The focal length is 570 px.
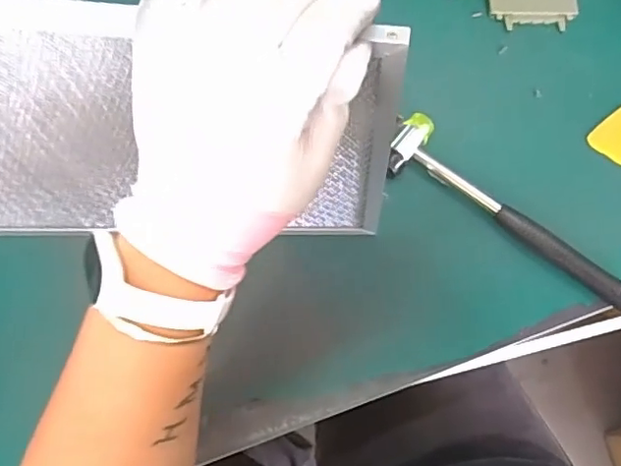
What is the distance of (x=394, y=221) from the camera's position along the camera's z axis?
49.9cm

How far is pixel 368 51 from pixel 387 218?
26.1 cm

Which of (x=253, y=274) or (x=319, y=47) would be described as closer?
(x=319, y=47)

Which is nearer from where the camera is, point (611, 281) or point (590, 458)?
point (611, 281)

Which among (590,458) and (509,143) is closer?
(509,143)

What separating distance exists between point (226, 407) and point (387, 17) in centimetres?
39.0

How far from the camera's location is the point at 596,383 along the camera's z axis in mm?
1135

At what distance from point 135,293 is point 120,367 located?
0.133ft

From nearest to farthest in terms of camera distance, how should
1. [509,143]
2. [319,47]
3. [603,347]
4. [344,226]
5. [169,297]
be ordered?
[319,47], [169,297], [344,226], [509,143], [603,347]

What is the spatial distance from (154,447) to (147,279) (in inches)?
3.66

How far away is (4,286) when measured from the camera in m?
0.516

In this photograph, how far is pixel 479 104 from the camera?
53.8 cm

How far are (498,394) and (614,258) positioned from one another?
0.191 m

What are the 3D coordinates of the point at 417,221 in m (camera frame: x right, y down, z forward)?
(0.094, -0.010, 0.496)

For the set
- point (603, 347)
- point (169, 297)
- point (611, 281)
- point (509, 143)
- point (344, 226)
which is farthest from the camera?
point (603, 347)

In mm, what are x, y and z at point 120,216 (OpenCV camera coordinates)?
(-89, -8, 280)

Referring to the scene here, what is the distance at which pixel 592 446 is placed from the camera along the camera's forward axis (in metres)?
1.153

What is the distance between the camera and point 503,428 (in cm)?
57.0

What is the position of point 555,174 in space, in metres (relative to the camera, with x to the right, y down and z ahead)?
(0.228, -0.054, 0.518)

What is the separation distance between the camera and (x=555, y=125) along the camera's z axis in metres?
0.516

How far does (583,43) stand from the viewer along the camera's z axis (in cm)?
53.4

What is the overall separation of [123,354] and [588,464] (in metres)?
1.182

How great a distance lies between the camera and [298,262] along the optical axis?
1.612 feet
